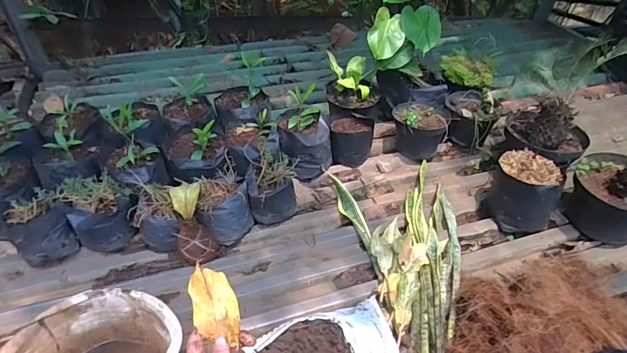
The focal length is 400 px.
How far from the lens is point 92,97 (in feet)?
4.642

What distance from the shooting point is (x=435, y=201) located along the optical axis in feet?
3.452

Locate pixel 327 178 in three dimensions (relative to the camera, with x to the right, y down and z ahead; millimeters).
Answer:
(39, 6, 1132)

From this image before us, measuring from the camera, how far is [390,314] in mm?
813

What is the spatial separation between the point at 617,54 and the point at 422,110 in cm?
48.7

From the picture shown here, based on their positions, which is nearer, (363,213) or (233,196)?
(233,196)

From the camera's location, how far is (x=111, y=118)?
0.964m

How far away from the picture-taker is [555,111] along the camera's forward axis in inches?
39.68

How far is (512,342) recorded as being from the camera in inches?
24.16

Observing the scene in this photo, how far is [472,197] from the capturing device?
109.2 centimetres

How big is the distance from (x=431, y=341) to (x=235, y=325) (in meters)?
0.457

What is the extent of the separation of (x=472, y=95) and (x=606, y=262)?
585mm

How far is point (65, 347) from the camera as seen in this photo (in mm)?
690

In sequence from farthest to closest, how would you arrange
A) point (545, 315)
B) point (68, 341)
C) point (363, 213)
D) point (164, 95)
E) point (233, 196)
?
point (164, 95)
point (363, 213)
point (233, 196)
point (68, 341)
point (545, 315)

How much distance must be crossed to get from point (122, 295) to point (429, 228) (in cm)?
67.2

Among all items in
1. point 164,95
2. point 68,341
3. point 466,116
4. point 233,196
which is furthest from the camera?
point 164,95

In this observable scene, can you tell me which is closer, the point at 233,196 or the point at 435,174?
the point at 233,196

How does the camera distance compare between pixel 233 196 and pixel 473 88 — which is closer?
pixel 233 196

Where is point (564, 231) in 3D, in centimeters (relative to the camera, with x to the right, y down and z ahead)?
(63.5, 14.0, 99.8)

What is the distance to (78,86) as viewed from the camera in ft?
4.815

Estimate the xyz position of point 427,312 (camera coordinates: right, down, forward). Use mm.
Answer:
(228, 272, 803)

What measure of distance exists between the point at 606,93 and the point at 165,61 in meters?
1.701

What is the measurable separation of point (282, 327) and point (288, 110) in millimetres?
637
